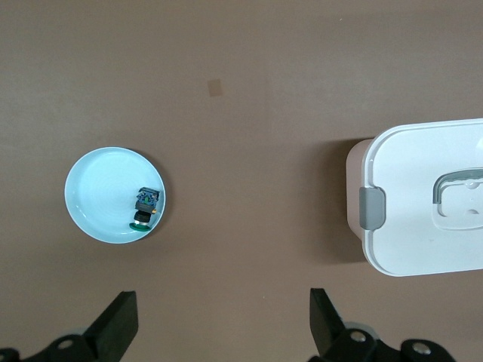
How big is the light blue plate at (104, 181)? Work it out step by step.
Real span ≈ 18.5 cm
Edge pixels: (65, 195), (164, 195)
Span in pixels = 164 - 65 = 99 px
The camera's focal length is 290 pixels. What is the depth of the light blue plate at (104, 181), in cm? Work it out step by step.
Depth = focal length · real span / span in pixels = 290 · 18.5 / 99 = 54.2 cm
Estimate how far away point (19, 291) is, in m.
0.582
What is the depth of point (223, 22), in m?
0.531
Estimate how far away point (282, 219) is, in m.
0.590
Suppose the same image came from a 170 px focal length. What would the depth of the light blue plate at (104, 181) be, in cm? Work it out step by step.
Depth = focal length · real span / span in pixels = 170 · 18.5 / 99 = 31.8 cm
